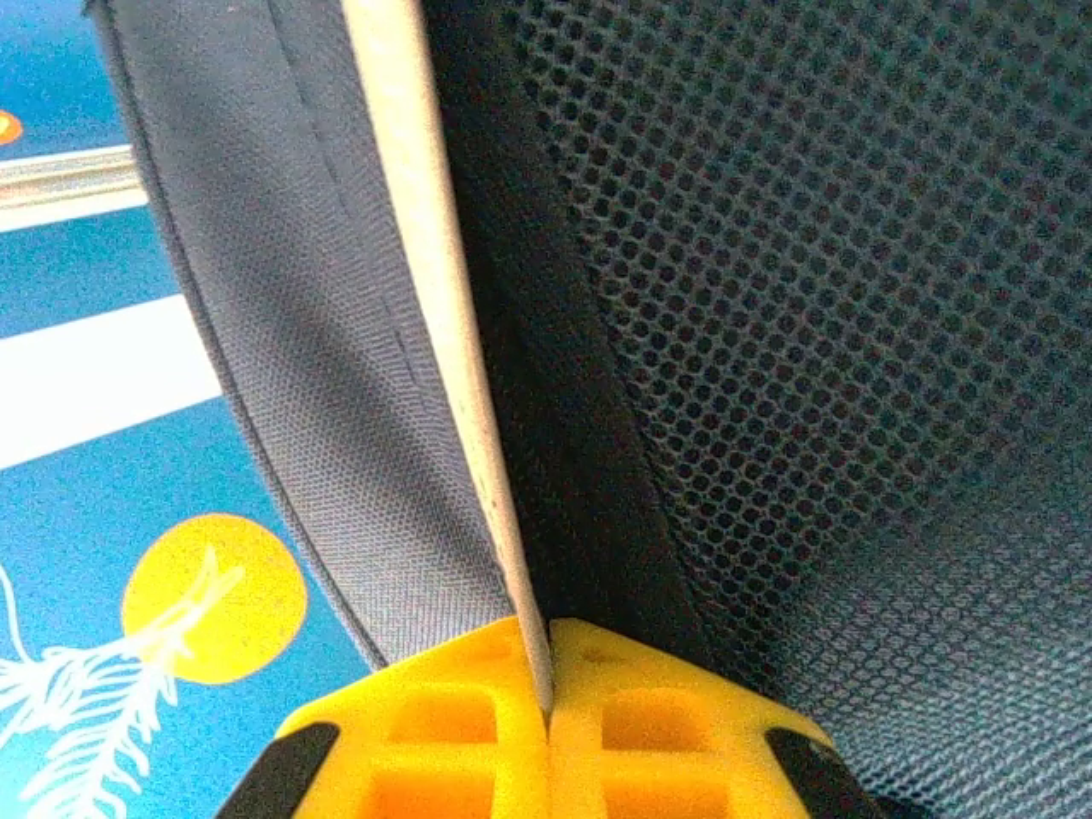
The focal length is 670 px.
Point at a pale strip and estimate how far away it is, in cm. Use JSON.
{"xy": [86, 379], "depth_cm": 62.5}
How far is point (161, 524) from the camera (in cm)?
63.5
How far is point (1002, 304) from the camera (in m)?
0.074
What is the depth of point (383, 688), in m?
0.070
